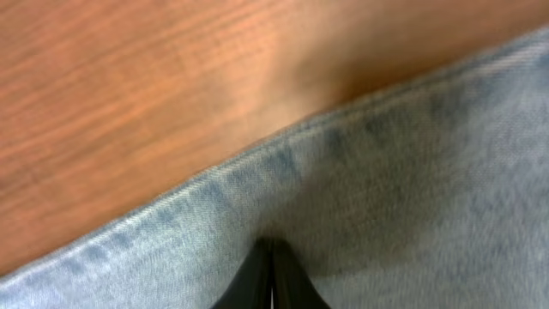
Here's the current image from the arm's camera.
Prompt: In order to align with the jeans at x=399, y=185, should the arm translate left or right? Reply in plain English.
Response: Confirmed: right.

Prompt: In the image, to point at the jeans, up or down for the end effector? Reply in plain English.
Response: Shift up.

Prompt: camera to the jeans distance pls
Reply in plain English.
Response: Close to 3.3 inches.

